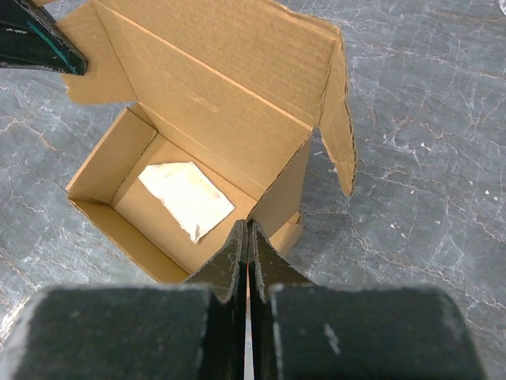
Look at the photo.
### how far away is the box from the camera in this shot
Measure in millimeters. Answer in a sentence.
It's about 166 mm away.

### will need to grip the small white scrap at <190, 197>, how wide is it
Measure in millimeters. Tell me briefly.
Around 46 mm, I'd say.

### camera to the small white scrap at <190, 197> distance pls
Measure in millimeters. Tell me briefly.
289 mm from the camera.

